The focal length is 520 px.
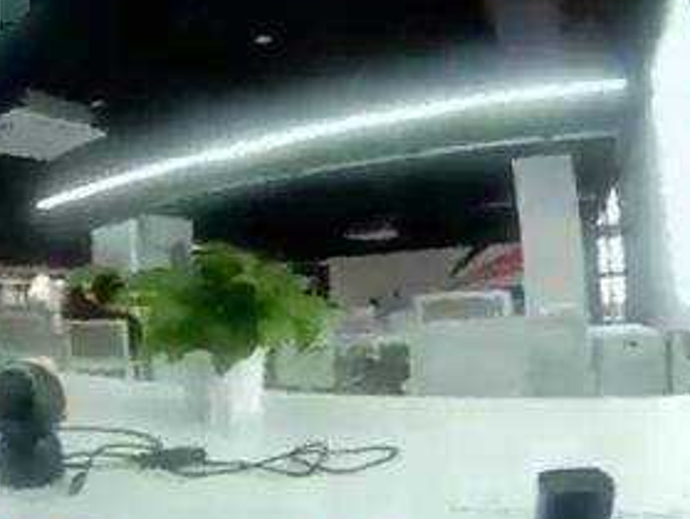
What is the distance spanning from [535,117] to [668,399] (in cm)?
384.3

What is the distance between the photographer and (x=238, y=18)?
278.5 centimetres

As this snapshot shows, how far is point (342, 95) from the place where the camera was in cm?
378.2

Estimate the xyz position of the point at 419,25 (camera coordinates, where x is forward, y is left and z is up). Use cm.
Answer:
(300.3, -51.1, 143.1)

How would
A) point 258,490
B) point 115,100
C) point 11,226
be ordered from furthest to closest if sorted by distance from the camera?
point 11,226, point 115,100, point 258,490

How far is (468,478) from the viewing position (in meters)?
0.540

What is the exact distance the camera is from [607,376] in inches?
96.79

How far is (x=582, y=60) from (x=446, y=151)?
1.708m

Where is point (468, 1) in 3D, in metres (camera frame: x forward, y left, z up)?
(2.756, -0.786, 1.495)

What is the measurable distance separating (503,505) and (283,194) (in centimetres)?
494.6

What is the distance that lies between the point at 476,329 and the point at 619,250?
14.179 feet

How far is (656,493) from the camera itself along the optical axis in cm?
42.0

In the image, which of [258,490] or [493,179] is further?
[493,179]

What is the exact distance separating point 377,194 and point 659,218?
2731 mm

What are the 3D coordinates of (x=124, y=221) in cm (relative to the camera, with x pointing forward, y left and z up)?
(470.7, 209.2, 38.8)

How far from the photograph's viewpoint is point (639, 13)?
2745mm

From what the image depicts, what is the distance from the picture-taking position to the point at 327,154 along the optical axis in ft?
15.305

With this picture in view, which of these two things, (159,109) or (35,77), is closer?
(35,77)

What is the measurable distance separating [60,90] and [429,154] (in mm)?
3233

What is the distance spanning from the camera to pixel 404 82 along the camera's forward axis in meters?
3.664

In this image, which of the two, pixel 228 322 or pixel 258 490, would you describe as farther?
pixel 228 322

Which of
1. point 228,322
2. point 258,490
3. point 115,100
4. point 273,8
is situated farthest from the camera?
point 115,100

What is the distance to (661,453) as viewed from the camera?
21.18 inches
